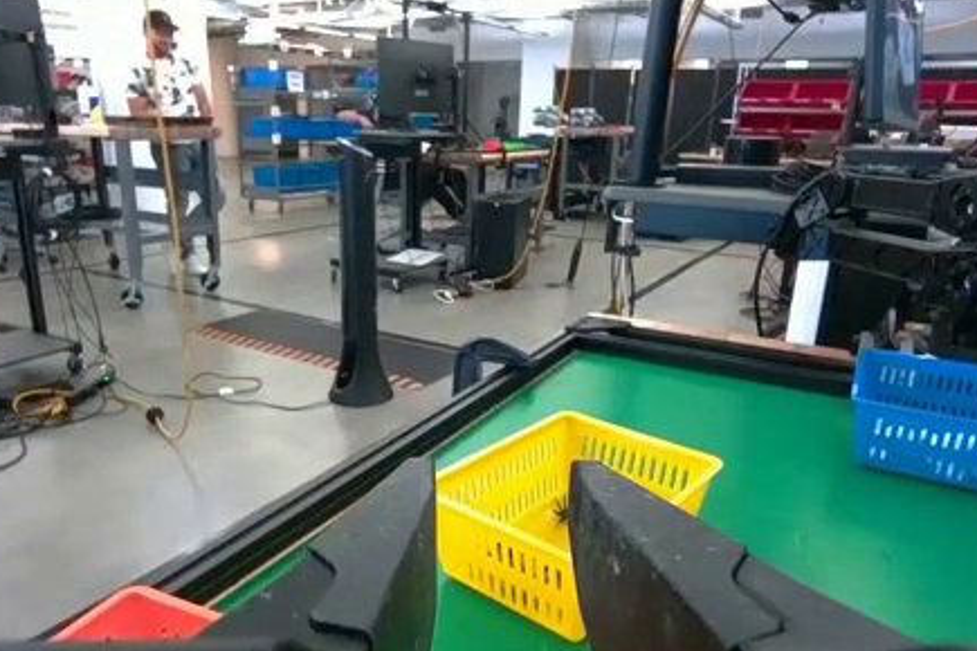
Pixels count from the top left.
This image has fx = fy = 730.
how much do we shift the wrist sideways to center the fingers on the orange basket at <142, 613>
left 0.13 m

After a 0.08 m push forward along its pointing axis, is the end effector still shy of the yellow basket at <506, 555>? Answer yes or no.
yes

How far should the fingers shift up or down, in the wrist frame, to be in line with the orange basket at <142, 613>?
down 0.14 m

Let me know the depth of the orange basket at <142, 613>.
0.29 m

